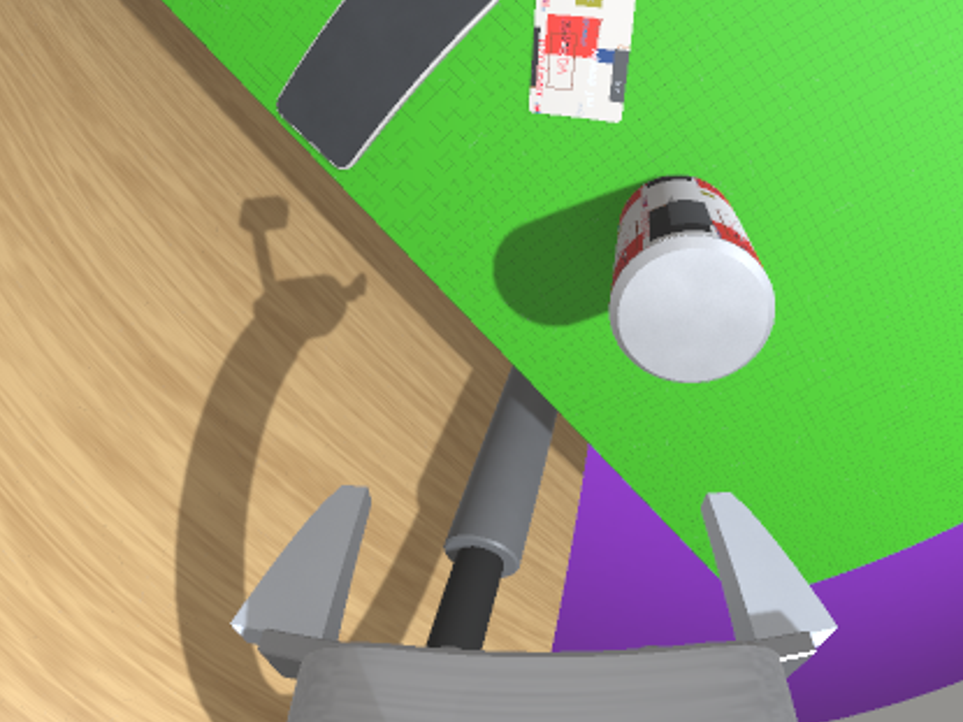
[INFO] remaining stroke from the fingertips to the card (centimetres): 21
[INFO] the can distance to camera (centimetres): 19
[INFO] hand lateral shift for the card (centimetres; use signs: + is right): 3
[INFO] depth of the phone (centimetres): 24
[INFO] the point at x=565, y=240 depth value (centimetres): 30
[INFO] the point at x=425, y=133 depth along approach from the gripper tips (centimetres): 23
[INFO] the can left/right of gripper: right
